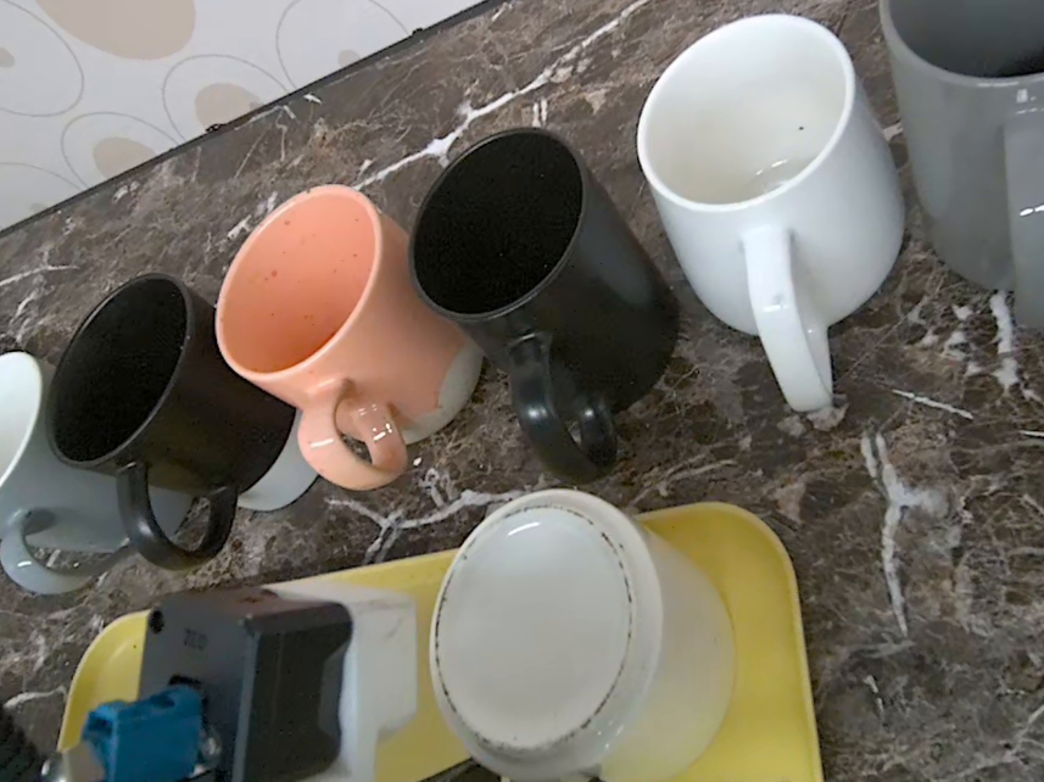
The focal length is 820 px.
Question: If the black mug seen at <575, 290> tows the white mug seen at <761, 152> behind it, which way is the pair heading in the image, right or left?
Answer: left

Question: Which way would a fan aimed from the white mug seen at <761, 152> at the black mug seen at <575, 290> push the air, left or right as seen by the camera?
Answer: left

